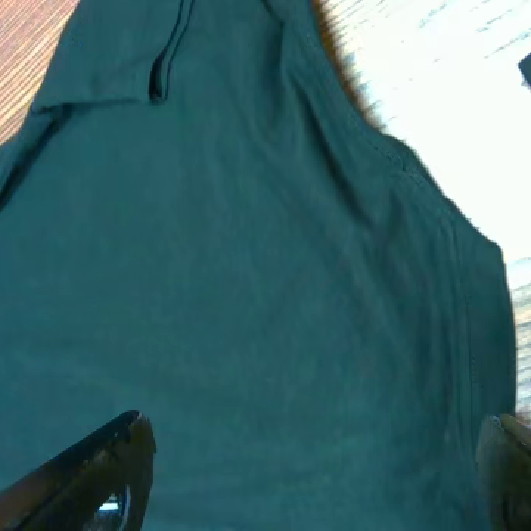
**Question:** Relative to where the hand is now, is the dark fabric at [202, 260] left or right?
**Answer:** Left

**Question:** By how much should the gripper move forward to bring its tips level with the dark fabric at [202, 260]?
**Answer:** 18.2 centimetres

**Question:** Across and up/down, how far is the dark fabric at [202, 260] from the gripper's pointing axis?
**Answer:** 6.6 centimetres to the left, 4.3 centimetres down

